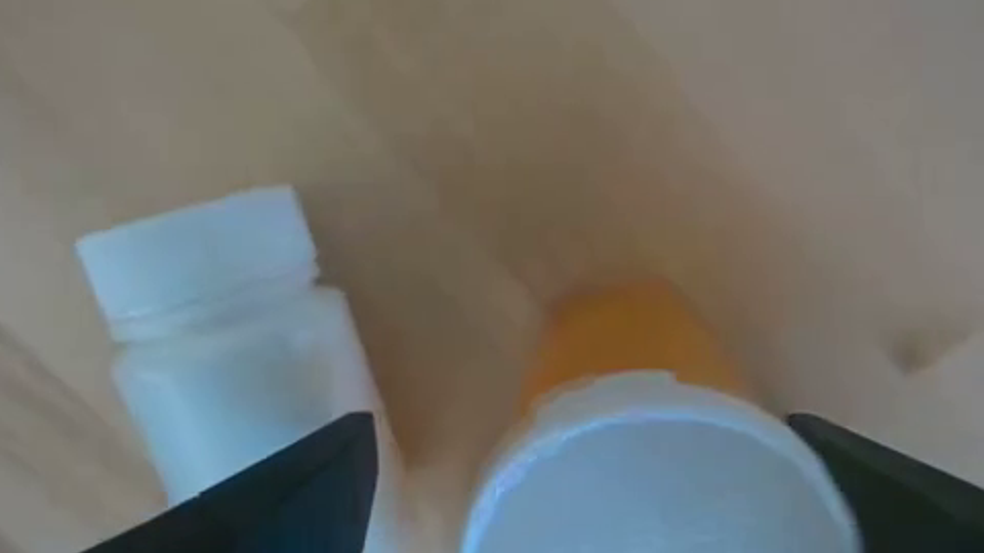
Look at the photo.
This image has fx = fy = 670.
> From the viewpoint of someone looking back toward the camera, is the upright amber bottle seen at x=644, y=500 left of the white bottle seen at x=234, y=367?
yes
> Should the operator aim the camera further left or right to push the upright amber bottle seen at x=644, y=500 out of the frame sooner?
left
